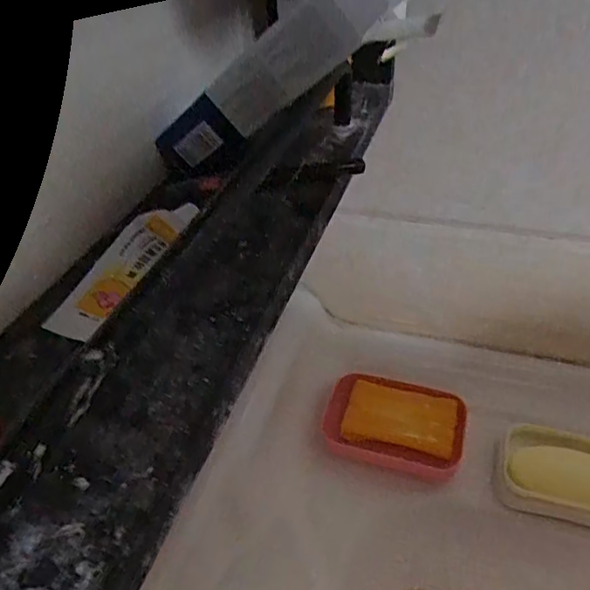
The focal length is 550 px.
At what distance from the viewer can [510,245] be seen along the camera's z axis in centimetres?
49.5

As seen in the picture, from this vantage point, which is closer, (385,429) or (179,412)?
(179,412)

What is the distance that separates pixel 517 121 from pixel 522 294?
17.9 cm

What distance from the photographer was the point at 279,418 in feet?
1.665

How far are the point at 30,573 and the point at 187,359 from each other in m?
0.082

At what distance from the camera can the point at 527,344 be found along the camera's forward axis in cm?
55.4

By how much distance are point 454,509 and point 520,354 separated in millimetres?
175

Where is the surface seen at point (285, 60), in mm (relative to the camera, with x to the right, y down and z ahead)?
(-6, -162, 381)

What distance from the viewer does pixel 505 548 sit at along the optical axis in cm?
46.3

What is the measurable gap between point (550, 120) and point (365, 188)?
161mm

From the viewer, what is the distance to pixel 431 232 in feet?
1.682

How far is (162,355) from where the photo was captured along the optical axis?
202mm

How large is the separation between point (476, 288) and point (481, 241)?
0.055 m

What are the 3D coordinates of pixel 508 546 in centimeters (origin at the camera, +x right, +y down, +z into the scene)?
(18.0, 21.3, 46.4)

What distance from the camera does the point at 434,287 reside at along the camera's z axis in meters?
0.551

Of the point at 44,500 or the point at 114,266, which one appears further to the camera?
the point at 114,266

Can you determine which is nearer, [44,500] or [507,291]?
[44,500]

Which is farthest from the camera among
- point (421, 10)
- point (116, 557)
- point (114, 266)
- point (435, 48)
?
point (435, 48)

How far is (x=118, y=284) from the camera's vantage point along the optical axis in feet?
0.739

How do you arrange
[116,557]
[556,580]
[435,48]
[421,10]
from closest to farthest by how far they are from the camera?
[116,557]
[421,10]
[435,48]
[556,580]

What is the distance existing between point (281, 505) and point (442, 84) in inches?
14.68

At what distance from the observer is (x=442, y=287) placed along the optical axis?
0.548m

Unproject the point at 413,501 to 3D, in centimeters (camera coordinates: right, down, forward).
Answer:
(10.4, 18.2, 48.4)
